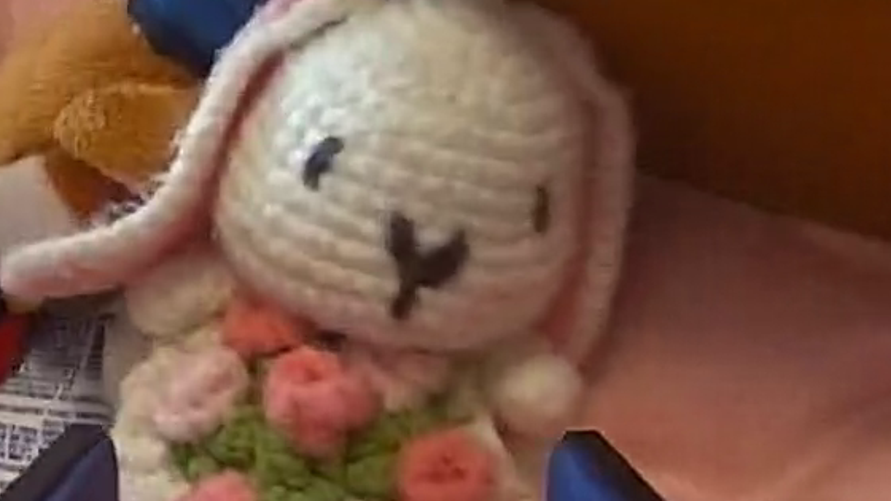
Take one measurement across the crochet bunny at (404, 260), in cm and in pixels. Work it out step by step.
Actual span ≈ 9.4 cm
Edge pixels: (113, 396), (632, 155)
Span in pixels = √((632 - 113)² + (396 - 155)²) = 572 px
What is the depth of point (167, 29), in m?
0.205
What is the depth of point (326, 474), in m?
0.173
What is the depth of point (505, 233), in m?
0.174
